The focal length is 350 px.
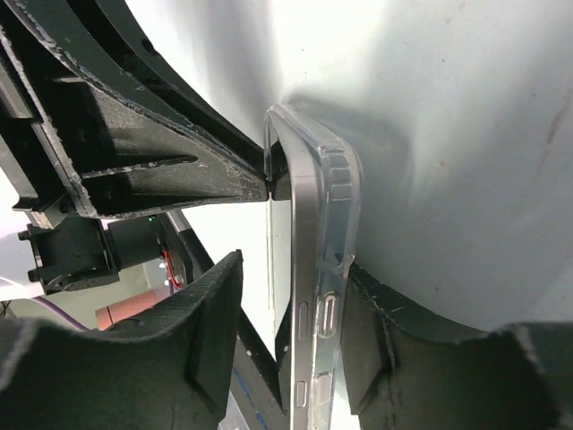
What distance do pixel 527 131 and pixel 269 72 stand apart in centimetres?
11.3

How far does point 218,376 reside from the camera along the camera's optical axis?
0.314ft

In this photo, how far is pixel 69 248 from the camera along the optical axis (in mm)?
386

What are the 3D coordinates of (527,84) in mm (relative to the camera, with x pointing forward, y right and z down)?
(75, 51, -29)

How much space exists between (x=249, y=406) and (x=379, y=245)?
291mm

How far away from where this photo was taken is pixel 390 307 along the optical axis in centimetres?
8.5

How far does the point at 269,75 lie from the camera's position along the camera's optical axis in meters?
0.160

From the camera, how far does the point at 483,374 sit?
0.124 feet

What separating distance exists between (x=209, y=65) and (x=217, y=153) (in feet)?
0.323

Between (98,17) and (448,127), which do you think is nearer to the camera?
(448,127)

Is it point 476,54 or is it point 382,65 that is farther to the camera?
point 382,65

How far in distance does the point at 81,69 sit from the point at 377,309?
0.125 m

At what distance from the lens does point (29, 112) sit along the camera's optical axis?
0.130 m

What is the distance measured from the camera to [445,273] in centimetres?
10.7

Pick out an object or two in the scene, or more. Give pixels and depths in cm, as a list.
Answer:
- phone [303, 252]: 10.0 cm

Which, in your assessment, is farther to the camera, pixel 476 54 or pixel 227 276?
pixel 227 276

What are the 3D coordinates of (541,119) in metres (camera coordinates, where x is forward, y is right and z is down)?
(0.074, 0.054, -0.021)

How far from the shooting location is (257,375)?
0.987 feet
